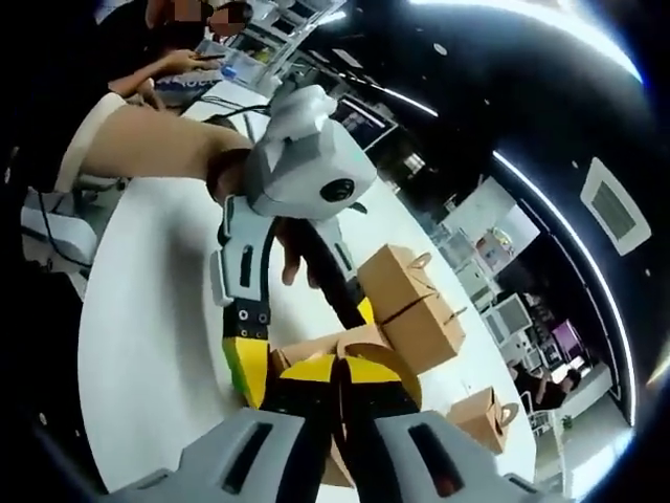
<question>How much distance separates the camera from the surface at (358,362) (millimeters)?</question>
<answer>104 mm</answer>
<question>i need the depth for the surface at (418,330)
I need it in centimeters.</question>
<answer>28.4 cm</answer>
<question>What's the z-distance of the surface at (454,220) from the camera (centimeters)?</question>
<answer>475.3 cm</answer>
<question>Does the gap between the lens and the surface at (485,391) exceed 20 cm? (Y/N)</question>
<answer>Y</answer>
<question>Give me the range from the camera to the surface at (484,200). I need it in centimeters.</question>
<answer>429.8 cm</answer>
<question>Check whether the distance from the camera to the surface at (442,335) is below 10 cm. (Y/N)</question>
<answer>N</answer>
